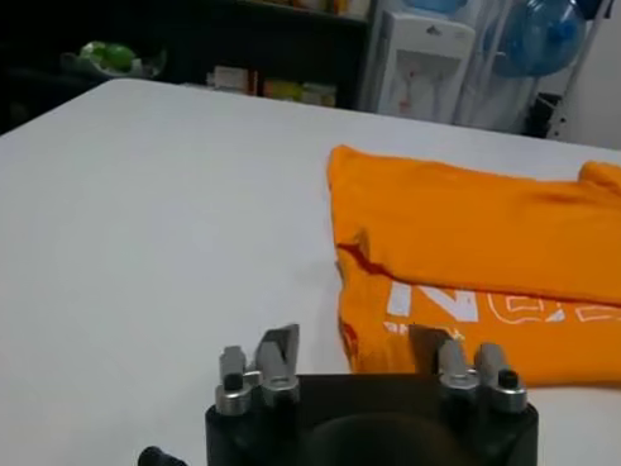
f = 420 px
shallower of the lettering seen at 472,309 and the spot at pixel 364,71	the lettering seen at 472,309
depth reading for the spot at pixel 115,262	0.268 metres
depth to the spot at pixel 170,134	0.458 metres
